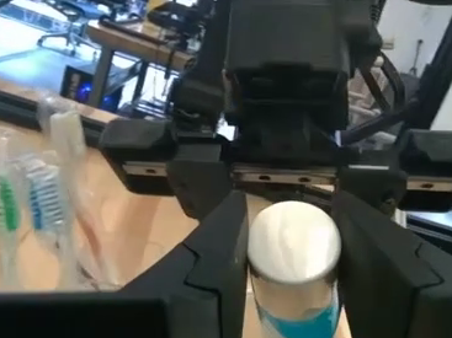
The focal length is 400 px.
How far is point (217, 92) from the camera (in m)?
0.605
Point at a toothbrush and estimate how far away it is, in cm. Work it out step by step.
Pixel: (48, 197)
Edge pixels: (37, 230), (72, 224)
Size in pixels = sqrt((72 - 37)^2 + (230 - 224)^2) = 36 px
Physical size: about 1.6 cm
Distance = focal length * physical size / size in pixels = 400 * 1.6 / 36 = 17.8 cm
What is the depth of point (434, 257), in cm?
6.8
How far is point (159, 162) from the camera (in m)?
0.196
